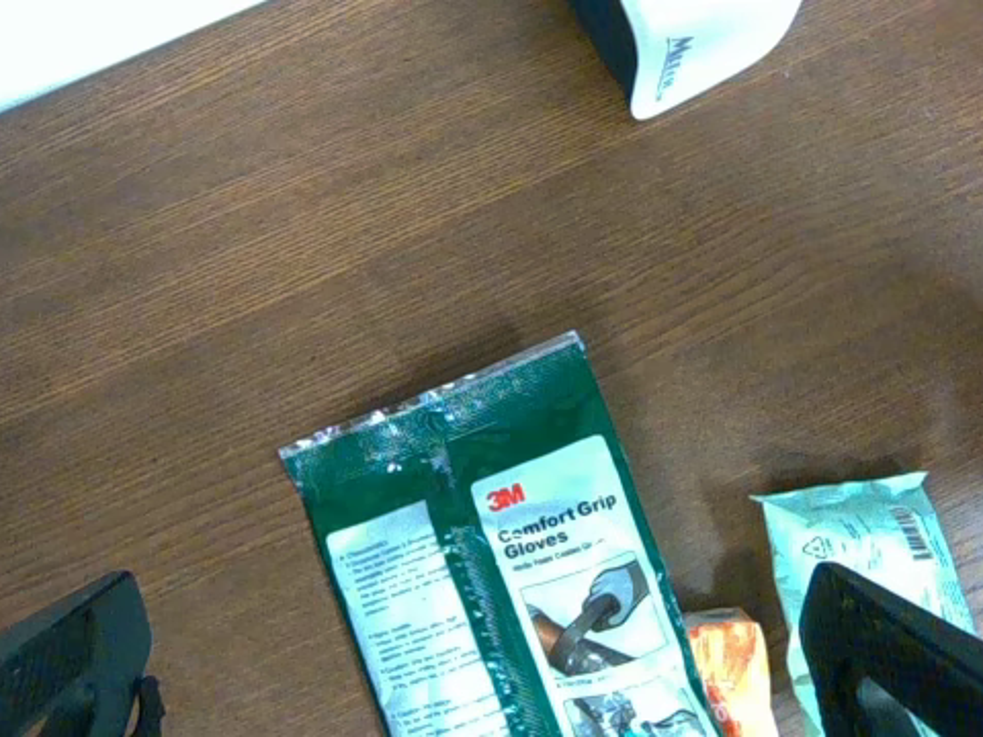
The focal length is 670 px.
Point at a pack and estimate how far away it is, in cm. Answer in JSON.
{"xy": [506, 600], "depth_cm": 27.1}
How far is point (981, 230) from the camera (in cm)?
32.1
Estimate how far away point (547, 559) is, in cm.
27.0
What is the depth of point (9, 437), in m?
0.307
